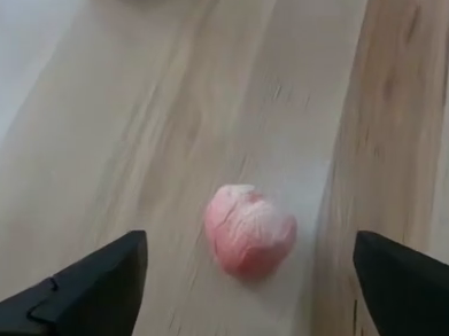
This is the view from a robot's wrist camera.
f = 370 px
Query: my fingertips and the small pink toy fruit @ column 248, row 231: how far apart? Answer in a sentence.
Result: Right now, the small pink toy fruit @ column 248, row 231 is 0.009 m from the gripper tips.
